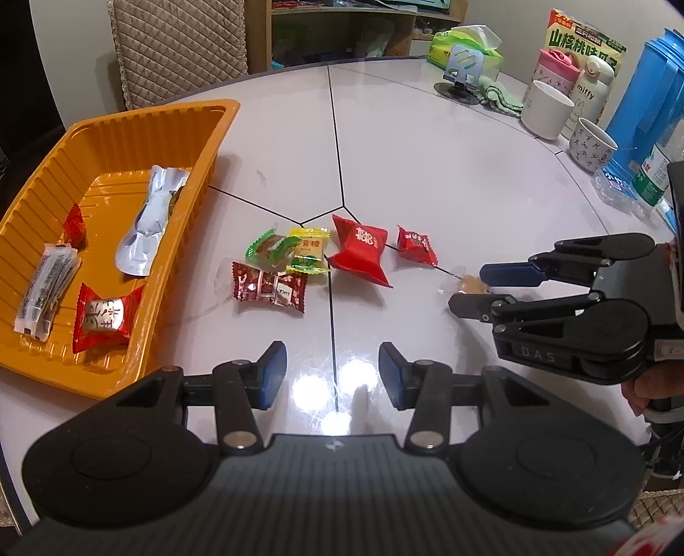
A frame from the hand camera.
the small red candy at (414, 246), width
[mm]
23 mm
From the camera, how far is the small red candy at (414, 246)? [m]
0.238 m
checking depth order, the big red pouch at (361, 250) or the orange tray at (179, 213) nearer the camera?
the orange tray
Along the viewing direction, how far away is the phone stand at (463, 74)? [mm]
430 mm
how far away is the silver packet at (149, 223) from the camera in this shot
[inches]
8.9 in
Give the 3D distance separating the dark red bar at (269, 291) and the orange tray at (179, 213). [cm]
7.9 cm
